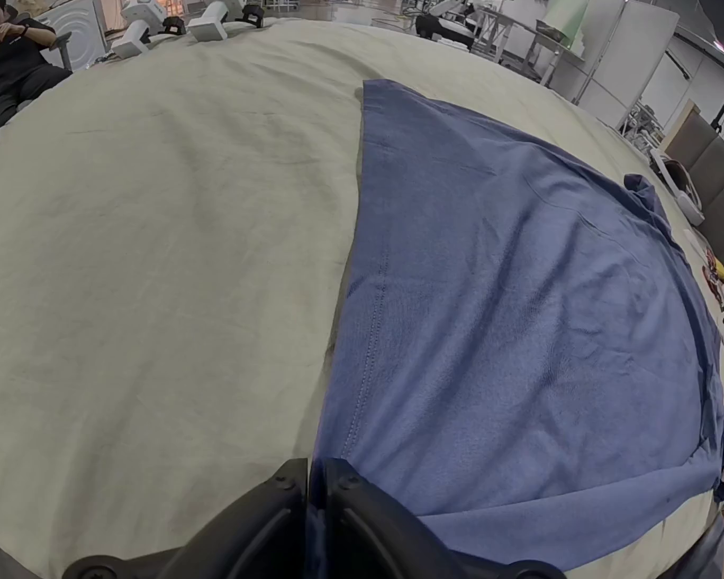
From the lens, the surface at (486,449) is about 12.8 centimeters away.
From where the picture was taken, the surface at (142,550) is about 7.1 centimeters away.
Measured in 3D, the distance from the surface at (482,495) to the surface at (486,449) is 2.3 centimeters.
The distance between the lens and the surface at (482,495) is 11.8 centimeters.
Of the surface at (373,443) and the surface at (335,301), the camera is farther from the surface at (335,301).
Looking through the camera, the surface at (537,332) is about 16.9 centimeters away.
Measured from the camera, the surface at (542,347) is 16.4 centimeters away.
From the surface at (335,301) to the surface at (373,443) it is 7.3 centimeters.
